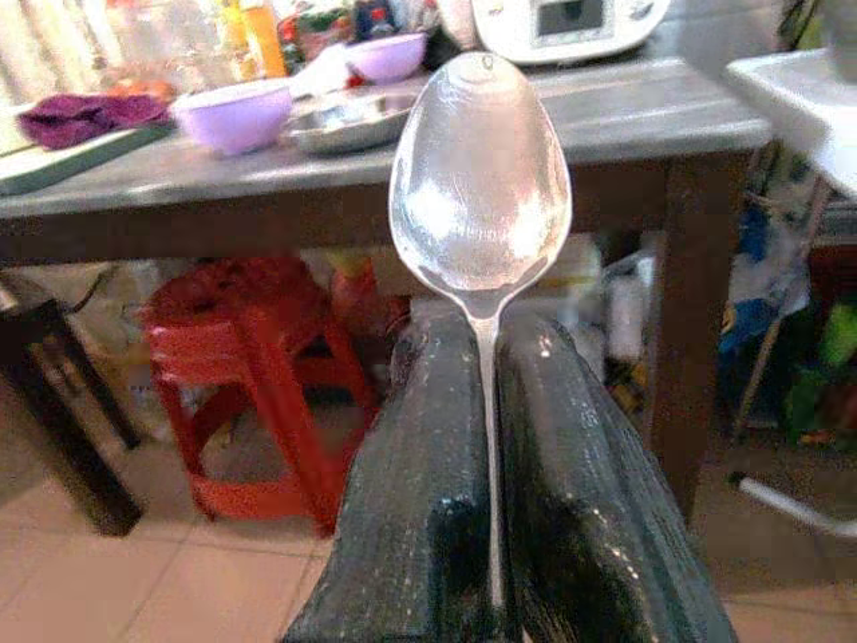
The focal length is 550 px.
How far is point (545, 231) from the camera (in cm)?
11.7
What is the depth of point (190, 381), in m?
0.902
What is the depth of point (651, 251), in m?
0.563
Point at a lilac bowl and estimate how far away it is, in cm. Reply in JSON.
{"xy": [236, 119], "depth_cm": 60.5}
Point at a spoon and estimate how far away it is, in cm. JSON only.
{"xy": [480, 186], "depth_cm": 11.9}
